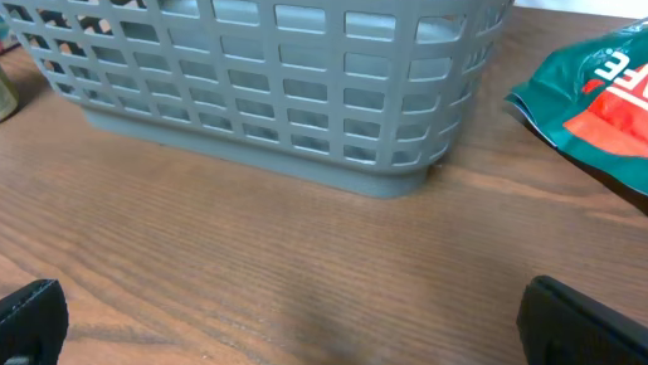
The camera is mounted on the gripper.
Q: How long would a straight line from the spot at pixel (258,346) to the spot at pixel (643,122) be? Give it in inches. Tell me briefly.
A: About 11.8 in, straight-line.
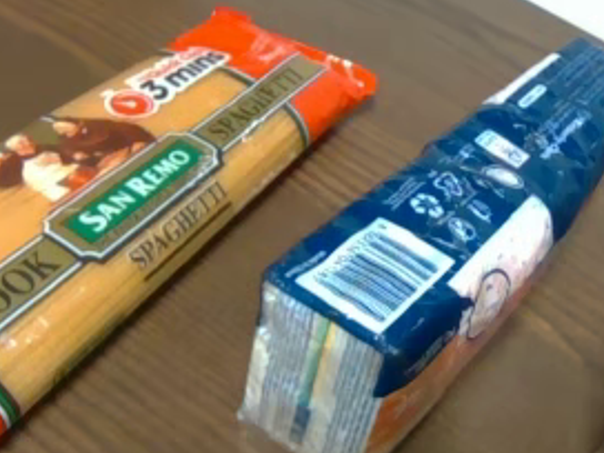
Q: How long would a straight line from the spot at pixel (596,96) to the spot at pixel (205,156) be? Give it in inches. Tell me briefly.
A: About 7.4 in, straight-line.
